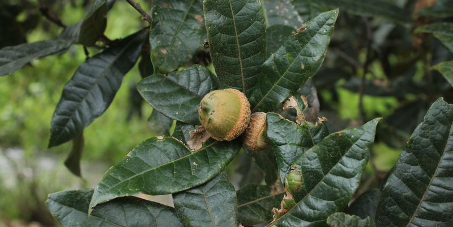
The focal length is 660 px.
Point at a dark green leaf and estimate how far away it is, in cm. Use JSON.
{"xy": [163, 168], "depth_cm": 28.5}
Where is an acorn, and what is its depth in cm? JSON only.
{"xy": [225, 113], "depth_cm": 28.1}
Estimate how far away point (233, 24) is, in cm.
29.7
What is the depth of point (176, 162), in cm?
28.8
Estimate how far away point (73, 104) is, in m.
0.354
